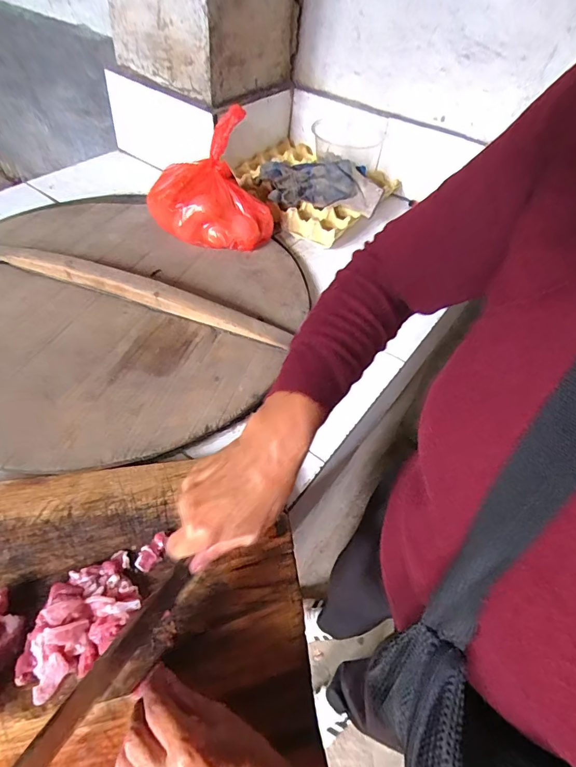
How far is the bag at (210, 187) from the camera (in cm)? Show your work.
Endpoints: (235, 104), (235, 250)
True size: about 23.7 cm
Size in pixels = 250 - 104 = 146 px
Focal length: about 410 px
Distance from the camera = focal length * true size / size in pixels = 410 * 23.7 / 146 = 66.6 cm
